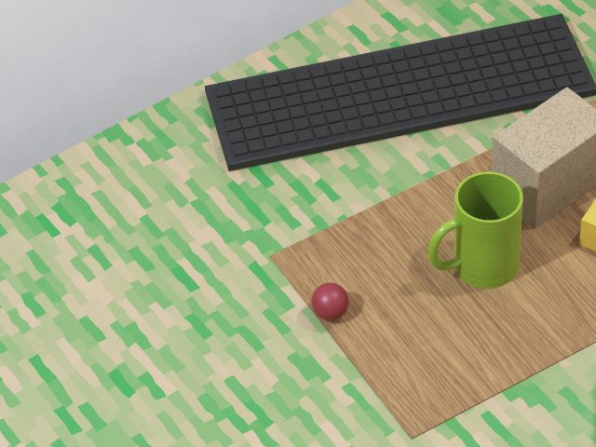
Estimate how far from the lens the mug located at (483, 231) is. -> 6.9 ft.
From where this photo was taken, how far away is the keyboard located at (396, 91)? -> 7.8 ft.
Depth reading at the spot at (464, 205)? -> 7.1 ft.
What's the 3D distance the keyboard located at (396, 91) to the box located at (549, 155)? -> 0.8 ft.
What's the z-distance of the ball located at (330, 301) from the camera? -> 7.0 ft.
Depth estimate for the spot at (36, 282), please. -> 7.3 ft.
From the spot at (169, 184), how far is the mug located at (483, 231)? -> 1.3 ft.
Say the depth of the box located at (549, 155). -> 7.2 ft.
